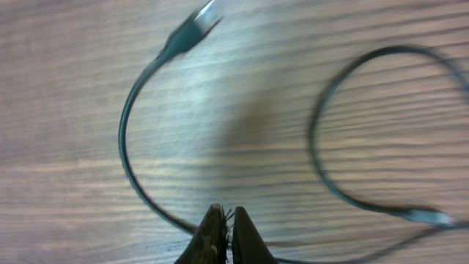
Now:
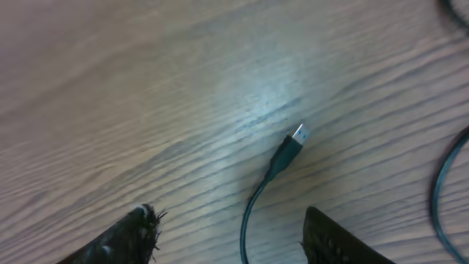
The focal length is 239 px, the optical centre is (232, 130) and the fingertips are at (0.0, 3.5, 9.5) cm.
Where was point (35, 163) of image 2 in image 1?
out of view
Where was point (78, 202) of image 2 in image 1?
out of view
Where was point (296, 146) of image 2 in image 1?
[198, 30]
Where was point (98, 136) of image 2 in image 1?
out of view
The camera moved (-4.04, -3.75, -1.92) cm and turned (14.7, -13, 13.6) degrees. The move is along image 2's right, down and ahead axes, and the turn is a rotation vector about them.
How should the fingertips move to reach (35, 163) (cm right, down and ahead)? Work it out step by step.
Match in image 1: out of view, so can't triangulate
Estimated depth ≈ 24.0 cm
Right of the camera ≈ -20.1 cm
Down from the camera ≈ 3.4 cm
From the fingertips = (right, down, depth) - fingertips = (-20.1, 3.4, 24.0) - (0.0, 3.5, 9.5) = (-20.1, -0.1, 14.5) cm
Between the fingers? no
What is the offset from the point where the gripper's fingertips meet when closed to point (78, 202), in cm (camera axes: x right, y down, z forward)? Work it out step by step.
Match in image 1: out of view, so can't triangulate
Estimated depth ≈ 22.8 cm
Right of the camera ≈ -14.9 cm
Down from the camera ≈ 6.9 cm
From the fingertips = (right, down, depth) - fingertips = (-14.9, 6.9, 22.8) - (0.0, 3.5, 9.5) = (-14.9, 3.4, 13.3) cm
Between the fingers? no
